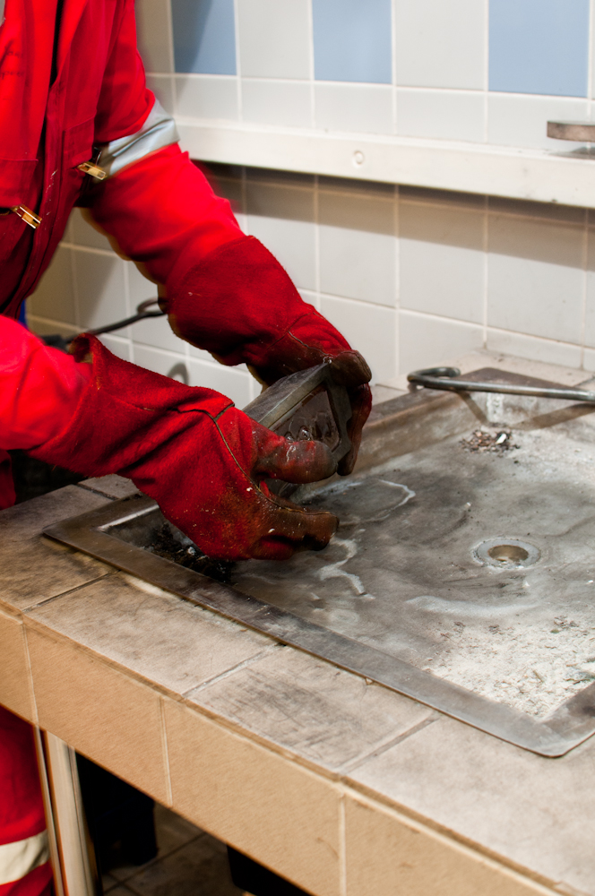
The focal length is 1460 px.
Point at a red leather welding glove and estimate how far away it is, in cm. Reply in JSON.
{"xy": [194, 460], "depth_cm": 136.9}
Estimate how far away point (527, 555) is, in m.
1.496
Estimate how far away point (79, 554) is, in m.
1.477
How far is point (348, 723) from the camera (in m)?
1.205
